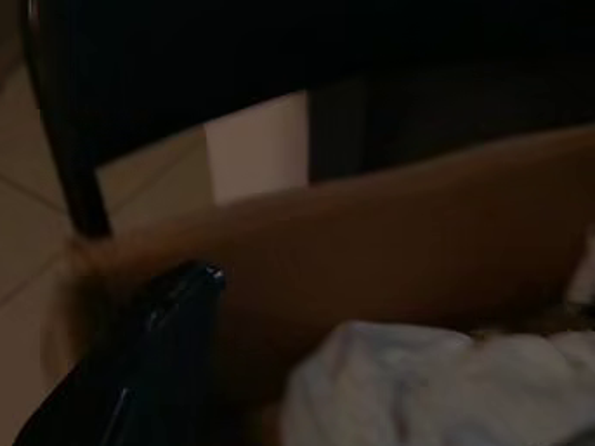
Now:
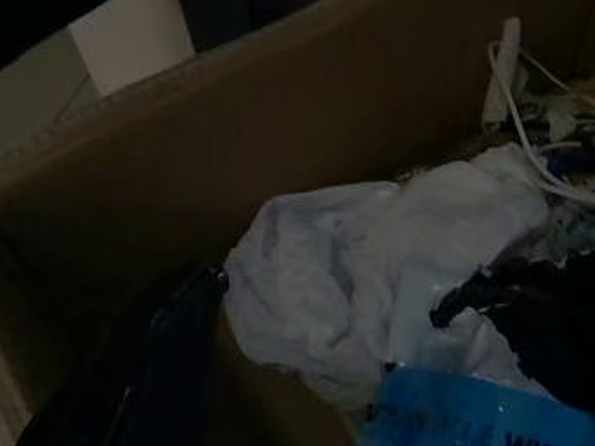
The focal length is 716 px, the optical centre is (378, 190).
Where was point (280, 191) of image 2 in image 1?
[357, 317]
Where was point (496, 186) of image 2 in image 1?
[569, 372]
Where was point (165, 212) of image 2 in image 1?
[251, 314]
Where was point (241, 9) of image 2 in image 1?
[360, 122]
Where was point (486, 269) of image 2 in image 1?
out of view
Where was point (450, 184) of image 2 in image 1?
[523, 357]
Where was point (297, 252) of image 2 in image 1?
[361, 385]
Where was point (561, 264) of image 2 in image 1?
out of view
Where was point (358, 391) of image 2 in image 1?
out of view
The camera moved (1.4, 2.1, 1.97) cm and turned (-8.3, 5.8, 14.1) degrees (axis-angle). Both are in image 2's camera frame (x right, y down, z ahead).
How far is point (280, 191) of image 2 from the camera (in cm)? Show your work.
Same point in image 1: (357, 317)
Lens distortion: small
With the camera's turn undone = (357, 317) rotated by (8.3, -5.8, -14.1) degrees = (304, 223)
Shift in y = 223 − 191 = 32 px
Pixels from centre = 223 − 190 = 33 px
Depth = (focal length × move down − pixels from centre × move ahead) / shift = (716 × 2.1 − 33 × 1.97) / 32 = (1503.6 − 65.01) / 32 = 1438.59 / 32 = 45.0 cm
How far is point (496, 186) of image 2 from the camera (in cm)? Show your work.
Same point in image 1: (569, 372)
Lens distortion: small
With the camera's turn undone = (569, 372) rotated by (8.3, -5.8, -14.1) degrees = (515, 222)
Shift in y = 222 − 186 = 36 px
Pixels from centre = 222 − 190 = 32 px
Depth = (focal length × move down − pixels from centre × move ahead) / shift = (716 × 2.1 − 32 × 1.97) / 36 = (1503.6 − 63.04) / 36 = 1440.56 / 36 = 40.0 cm
